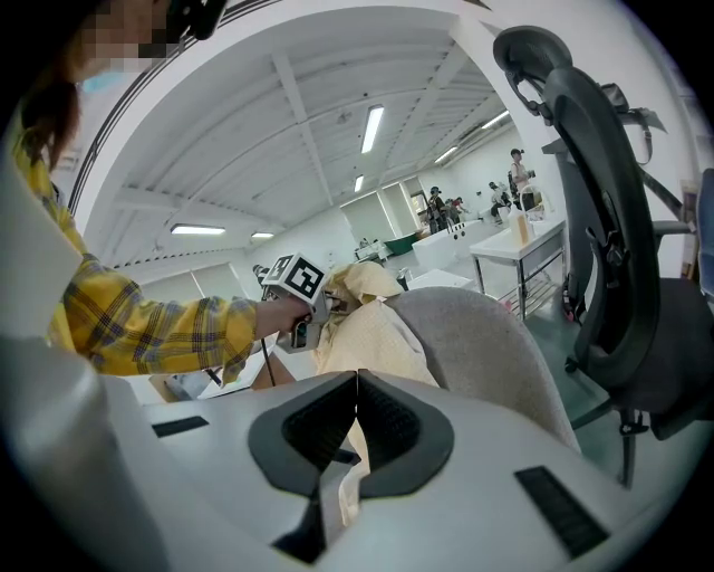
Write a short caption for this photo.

A person in a yellow plaid shirt holds a gripper device beside a cream cloth and a grey chair.

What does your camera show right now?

A fisheye view of a bright white room shows black gripper jaws in front, a person in a yellow plaid shirt holding a device with a black-and-white marker, a cream cloth by a grey chair, a black office chair on the right, and several people in the background.

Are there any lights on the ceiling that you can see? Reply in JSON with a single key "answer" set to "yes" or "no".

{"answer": "yes"}

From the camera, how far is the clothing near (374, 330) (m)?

About 0.27 meters

